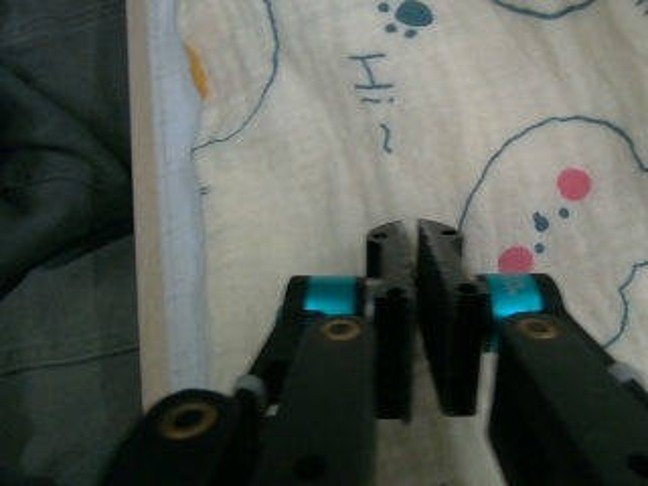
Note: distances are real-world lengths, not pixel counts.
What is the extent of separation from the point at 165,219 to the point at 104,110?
7.70 inches

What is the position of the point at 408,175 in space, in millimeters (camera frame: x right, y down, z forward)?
(20, -16, 105)

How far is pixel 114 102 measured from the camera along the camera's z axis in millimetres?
290

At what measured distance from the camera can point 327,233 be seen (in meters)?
0.104

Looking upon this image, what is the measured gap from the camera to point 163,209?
13.5cm

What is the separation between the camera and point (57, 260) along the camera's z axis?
254mm

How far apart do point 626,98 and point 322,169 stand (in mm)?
96

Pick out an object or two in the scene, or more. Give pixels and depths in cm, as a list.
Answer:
- printed fabric (503, 132): 12.9 cm

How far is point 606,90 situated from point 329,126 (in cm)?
8.6

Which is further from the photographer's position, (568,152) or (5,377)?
(5,377)

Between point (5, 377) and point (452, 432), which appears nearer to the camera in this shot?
point (452, 432)

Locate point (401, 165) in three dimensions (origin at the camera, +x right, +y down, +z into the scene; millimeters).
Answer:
(19, -19, 107)

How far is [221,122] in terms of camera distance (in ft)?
0.469

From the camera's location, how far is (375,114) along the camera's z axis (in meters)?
0.117

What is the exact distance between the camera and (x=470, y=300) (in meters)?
0.071

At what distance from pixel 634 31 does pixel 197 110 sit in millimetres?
143

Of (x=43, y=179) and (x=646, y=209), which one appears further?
(x=43, y=179)

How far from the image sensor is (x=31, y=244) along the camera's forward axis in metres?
0.247
